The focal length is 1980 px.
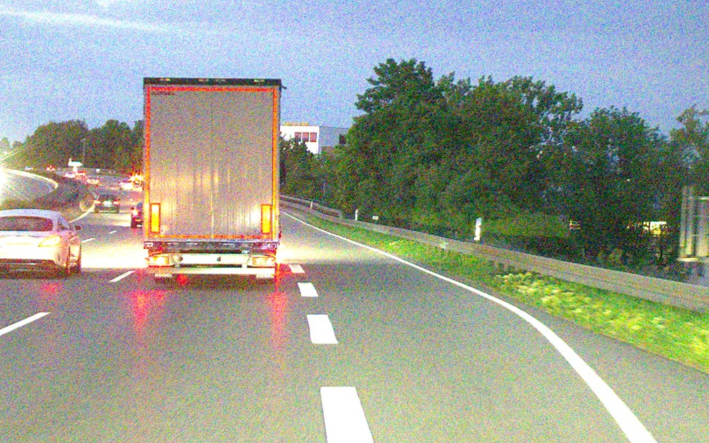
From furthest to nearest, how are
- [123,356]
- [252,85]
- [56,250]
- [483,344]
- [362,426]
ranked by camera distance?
[56,250] → [252,85] → [483,344] → [123,356] → [362,426]

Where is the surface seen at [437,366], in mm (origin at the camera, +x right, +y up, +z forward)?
(797, -1384, 18949)

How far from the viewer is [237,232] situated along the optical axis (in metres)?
35.6

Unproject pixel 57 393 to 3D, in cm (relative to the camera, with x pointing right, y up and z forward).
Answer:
(-242, -139, 1613)

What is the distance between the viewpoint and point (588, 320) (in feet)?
89.6

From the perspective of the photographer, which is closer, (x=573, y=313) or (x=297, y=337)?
(x=297, y=337)

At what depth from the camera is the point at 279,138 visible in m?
35.7

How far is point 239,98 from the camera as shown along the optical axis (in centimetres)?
3562

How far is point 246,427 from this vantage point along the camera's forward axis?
13776 mm

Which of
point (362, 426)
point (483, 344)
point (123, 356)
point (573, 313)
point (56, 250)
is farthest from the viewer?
point (56, 250)

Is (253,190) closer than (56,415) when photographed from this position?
No

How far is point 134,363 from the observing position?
19115 millimetres

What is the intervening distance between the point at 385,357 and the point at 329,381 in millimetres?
3070

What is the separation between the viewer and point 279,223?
35714 mm

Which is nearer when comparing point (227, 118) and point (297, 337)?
point (297, 337)

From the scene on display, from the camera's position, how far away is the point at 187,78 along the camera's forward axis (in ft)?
117

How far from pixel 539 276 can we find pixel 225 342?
17236mm

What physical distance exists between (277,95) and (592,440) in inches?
901

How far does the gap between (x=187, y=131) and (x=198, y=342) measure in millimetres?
13829

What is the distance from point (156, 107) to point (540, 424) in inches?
858

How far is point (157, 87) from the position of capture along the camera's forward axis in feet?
115

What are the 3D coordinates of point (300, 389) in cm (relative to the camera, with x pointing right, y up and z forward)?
(-45, -140, 1658)

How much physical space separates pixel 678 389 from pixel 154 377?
15.2 feet
